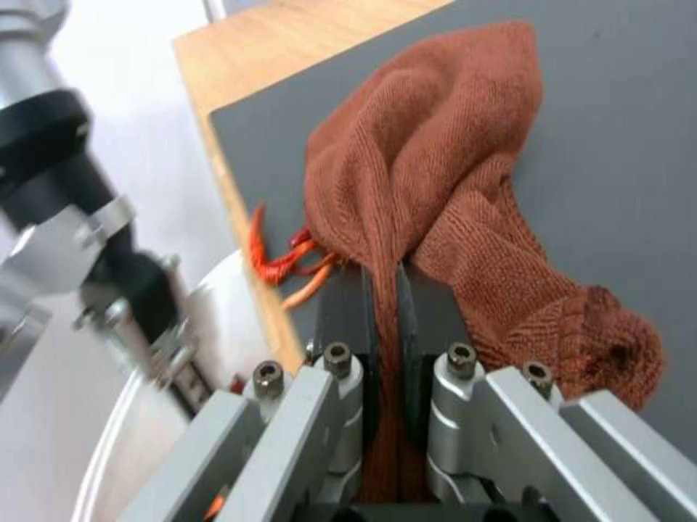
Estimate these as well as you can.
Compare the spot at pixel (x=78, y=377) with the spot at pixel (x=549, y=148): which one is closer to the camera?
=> When the spot at pixel (x=78, y=377) and the spot at pixel (x=549, y=148) are compared by distance to the camera, the closer is the spot at pixel (x=549, y=148).
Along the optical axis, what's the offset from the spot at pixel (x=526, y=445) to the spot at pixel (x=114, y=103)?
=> The depth of the spot at pixel (x=114, y=103) exceeds that of the spot at pixel (x=526, y=445) by 554 mm.
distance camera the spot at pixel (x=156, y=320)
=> The camera is separated from the spot at pixel (x=156, y=320) by 202 mm.
